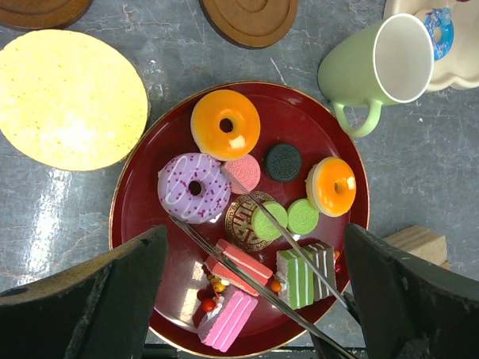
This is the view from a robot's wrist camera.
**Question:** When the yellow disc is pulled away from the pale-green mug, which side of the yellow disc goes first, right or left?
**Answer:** Left.

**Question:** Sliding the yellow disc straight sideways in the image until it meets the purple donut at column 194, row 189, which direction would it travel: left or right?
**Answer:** Right.

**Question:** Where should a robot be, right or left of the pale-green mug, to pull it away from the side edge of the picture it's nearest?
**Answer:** Left.

